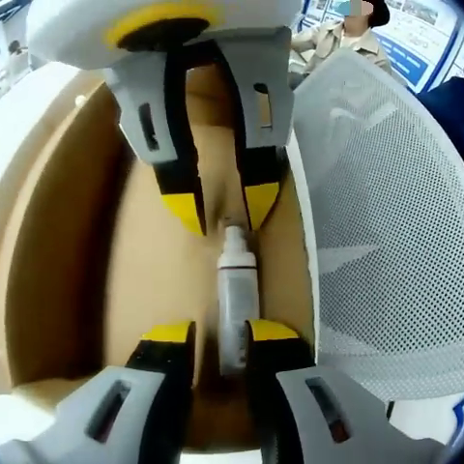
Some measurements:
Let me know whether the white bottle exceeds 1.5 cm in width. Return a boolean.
True
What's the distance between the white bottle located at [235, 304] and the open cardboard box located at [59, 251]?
Approx. 12.9 cm
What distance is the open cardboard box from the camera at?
Approx. 11.1 cm
